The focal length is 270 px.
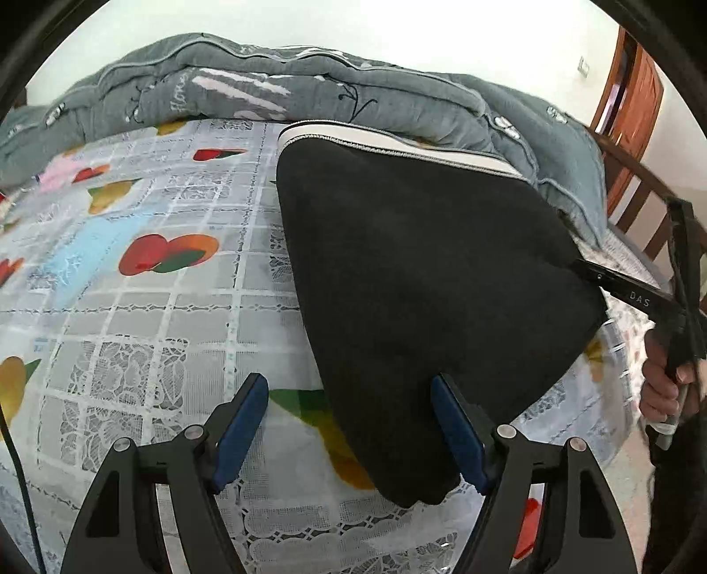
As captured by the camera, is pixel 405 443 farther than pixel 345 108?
No

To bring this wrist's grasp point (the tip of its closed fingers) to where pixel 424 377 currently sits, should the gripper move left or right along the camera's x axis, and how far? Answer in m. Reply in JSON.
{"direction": "right", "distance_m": 0.033}

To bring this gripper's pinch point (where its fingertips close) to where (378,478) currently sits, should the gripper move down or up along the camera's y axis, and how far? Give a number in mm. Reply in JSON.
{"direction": "down", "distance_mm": 36}

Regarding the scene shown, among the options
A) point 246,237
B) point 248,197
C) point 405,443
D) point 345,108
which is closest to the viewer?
point 405,443

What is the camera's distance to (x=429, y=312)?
0.424ft

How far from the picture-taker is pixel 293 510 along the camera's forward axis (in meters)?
0.09

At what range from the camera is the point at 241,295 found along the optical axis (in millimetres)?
151

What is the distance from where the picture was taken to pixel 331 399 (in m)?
0.11

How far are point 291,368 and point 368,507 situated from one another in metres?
0.08

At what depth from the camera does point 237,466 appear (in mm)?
71

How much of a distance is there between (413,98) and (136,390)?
549 mm

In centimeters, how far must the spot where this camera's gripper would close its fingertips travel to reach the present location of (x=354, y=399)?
2.4

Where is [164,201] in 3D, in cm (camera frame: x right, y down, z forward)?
(-18.2, -10.4, 20.9)

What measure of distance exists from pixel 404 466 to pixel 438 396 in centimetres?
3.2

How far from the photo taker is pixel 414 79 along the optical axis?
0.35 m

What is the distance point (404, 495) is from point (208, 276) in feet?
0.53

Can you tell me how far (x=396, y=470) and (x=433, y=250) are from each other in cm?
12.0

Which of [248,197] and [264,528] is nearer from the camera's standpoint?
[264,528]

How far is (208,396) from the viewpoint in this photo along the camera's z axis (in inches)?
4.26

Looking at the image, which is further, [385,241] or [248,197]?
[248,197]

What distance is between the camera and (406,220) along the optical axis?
0.16 metres

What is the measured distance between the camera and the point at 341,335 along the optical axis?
0.12m

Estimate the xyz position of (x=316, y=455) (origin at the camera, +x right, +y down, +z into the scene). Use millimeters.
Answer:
(-14, 65, 105)

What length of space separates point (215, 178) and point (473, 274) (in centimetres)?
27.8

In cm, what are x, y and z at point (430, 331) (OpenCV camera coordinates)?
(3.8, 1.2, 12.5)

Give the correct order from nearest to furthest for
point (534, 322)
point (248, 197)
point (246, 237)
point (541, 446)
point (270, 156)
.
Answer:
point (541, 446)
point (534, 322)
point (246, 237)
point (248, 197)
point (270, 156)

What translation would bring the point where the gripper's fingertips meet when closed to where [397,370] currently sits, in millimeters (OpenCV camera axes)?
(21, -8, -17)
